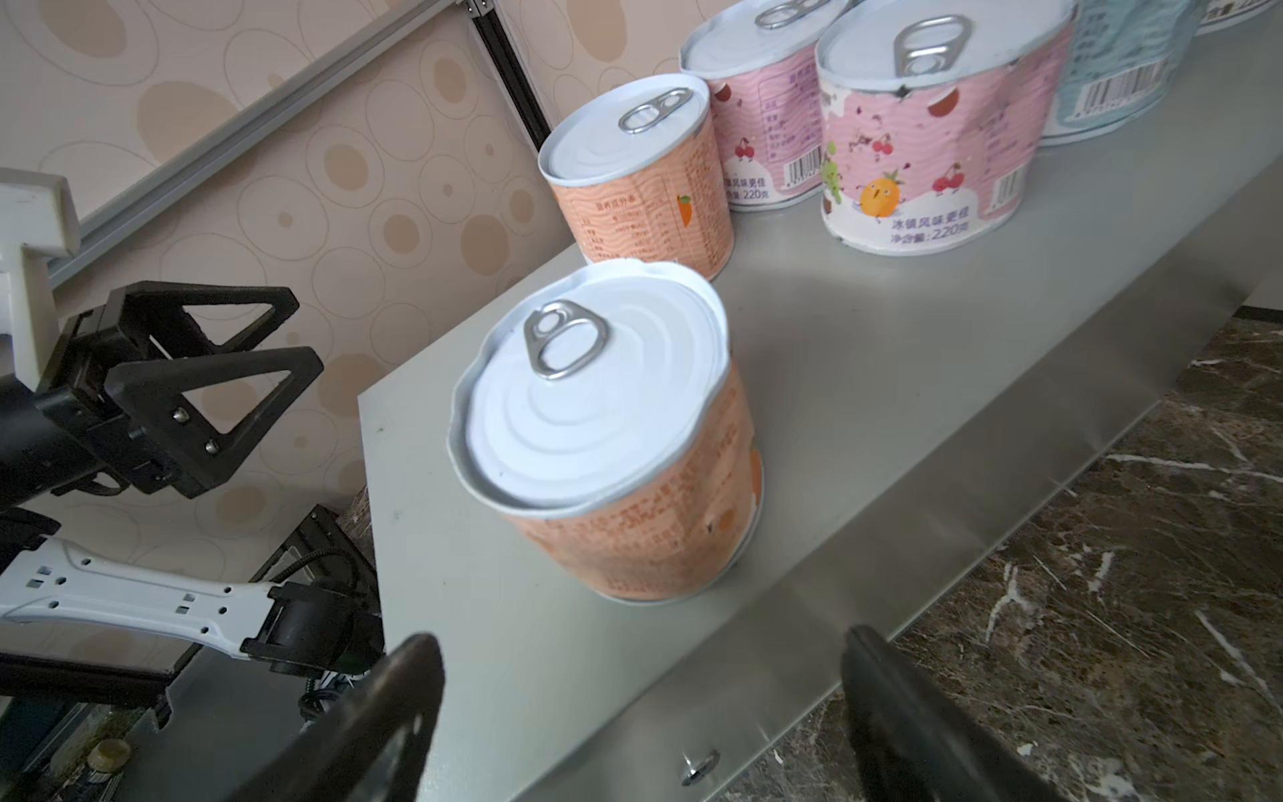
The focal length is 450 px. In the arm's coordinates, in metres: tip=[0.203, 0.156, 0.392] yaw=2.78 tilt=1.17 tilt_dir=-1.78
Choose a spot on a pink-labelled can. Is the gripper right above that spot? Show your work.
Pink-labelled can: pixel (937, 73)
Going straight down, the gripper lands at: (688, 685)
Gap right in the image: about 0.103 m
Gap up in the image: about 0.131 m
Image right, in the arm's axes = (cos(yaw), sin(yaw)) = (cos(2.78), sin(2.78)) = (-0.935, 0.354)
Image up, in the arm's axes = (-sin(yaw), cos(yaw)) = (-0.354, -0.935)
Move = gap right * image right + gap up * image up = 0.103 * (-0.935, 0.354) + 0.131 * (-0.354, -0.935) = (-0.143, -0.086) m
New position = tip + move = (0.203, 0.156) + (-0.143, -0.086) = (0.060, 0.070) m
Length of the move = sqrt((-0.143)^2 + (-0.086)^2) = 0.167 m
Lined up (within 0.02 m)? 0.167 >= 0.02, so no
